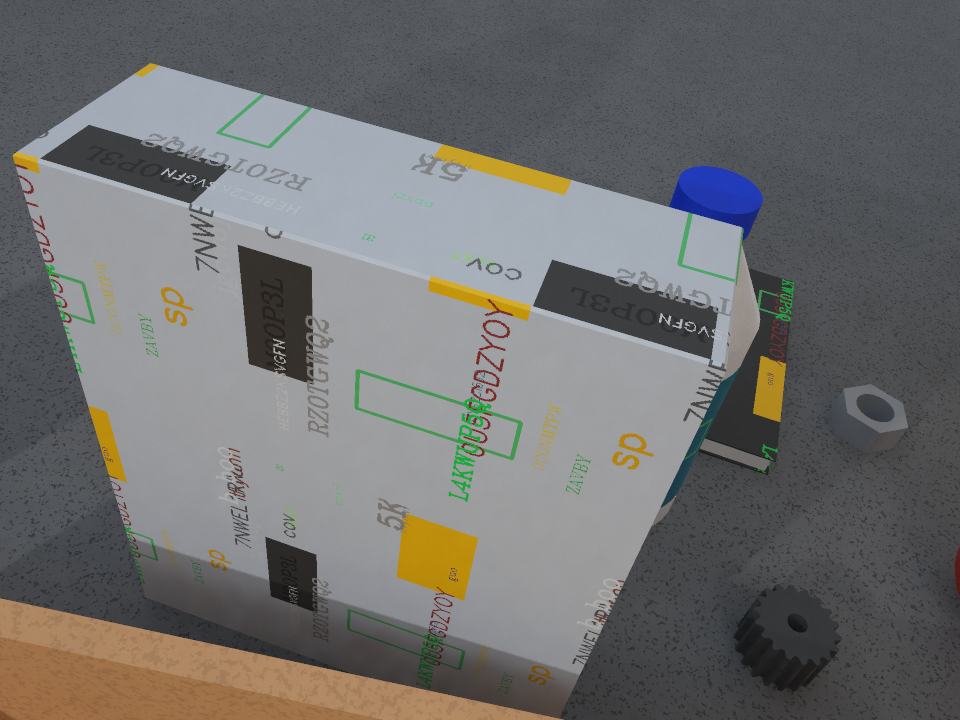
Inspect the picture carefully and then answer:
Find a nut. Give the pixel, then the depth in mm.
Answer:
(866, 428), 428 mm

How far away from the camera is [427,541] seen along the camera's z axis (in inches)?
9.47

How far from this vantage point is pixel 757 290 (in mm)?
508

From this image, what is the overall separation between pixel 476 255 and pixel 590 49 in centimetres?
64.8

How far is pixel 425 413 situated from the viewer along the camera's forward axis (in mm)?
204

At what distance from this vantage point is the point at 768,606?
0.334 metres

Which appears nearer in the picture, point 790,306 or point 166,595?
point 166,595

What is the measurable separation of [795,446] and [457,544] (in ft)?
0.859

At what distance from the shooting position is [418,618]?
272mm

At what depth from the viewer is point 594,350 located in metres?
0.174

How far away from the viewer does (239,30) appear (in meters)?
0.698

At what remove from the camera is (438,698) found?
23.8 centimetres

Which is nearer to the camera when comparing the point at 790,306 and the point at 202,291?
the point at 202,291

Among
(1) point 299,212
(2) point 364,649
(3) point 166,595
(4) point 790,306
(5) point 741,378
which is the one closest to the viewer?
(1) point 299,212

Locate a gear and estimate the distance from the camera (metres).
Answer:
[787, 637], 0.325 metres

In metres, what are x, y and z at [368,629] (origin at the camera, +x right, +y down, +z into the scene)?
(-0.039, 0.095, 0.288)

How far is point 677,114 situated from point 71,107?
1.541 feet

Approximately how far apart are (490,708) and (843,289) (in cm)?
41.2

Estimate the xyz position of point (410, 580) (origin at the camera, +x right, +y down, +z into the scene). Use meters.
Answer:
(-0.022, 0.069, 0.258)
